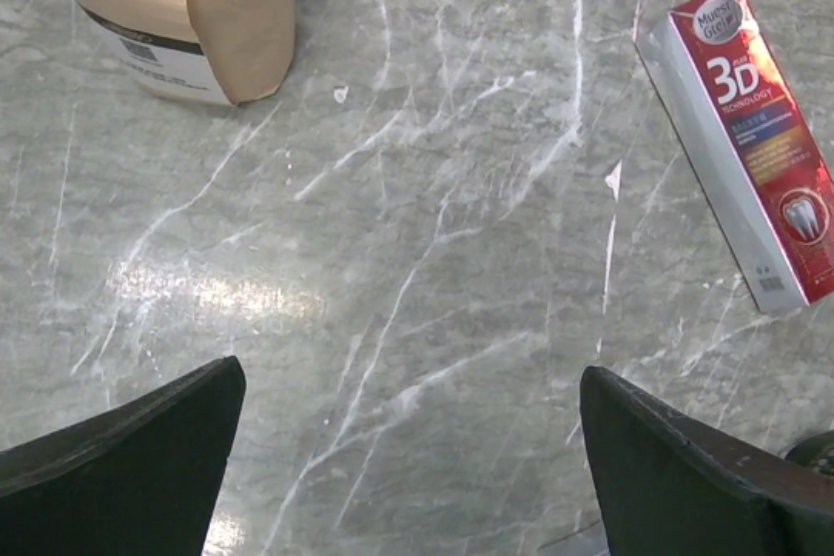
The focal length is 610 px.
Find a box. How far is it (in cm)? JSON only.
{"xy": [751, 148], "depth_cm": 35.9}
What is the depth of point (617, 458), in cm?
12.0
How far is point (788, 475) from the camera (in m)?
0.082
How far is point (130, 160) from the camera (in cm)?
32.7
